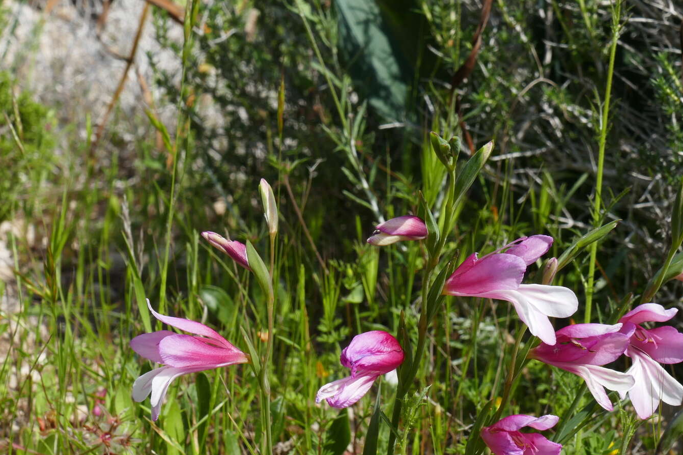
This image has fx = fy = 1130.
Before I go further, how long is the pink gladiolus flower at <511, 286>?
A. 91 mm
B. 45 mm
B
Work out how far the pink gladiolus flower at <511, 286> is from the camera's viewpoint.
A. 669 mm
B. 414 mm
B
